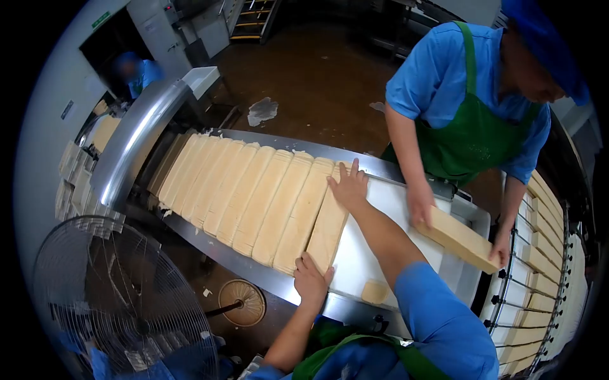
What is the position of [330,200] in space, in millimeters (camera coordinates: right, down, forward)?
(59, 7, 581)

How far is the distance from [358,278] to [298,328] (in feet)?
0.841

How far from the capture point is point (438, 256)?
51.6 centimetres

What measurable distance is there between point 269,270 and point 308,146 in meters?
0.467

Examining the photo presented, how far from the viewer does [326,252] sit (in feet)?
1.727

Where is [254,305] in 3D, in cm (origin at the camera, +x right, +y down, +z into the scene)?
(-45.9, 86.8, 135.7)

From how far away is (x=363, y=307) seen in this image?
1.623 feet

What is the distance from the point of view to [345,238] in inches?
23.89

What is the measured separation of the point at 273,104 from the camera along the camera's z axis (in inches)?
81.32

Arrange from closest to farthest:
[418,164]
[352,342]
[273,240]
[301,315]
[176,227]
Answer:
[352,342], [301,315], [418,164], [273,240], [176,227]

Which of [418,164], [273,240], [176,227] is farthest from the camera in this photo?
[176,227]

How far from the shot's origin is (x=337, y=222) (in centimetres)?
55.1

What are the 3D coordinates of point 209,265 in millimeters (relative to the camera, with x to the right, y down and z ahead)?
(-967, 643, 1597)

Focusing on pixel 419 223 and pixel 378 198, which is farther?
pixel 378 198

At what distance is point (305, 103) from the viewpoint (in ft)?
6.271

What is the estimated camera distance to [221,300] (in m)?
1.372

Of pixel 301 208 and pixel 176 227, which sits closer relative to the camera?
pixel 301 208

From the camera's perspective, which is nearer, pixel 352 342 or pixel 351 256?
pixel 352 342

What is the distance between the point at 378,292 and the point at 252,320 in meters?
1.298

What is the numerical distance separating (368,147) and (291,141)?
1.188 m

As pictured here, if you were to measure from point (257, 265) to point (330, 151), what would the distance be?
47.4 centimetres

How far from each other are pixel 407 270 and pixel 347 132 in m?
1.715

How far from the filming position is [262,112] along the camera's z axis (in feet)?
6.704
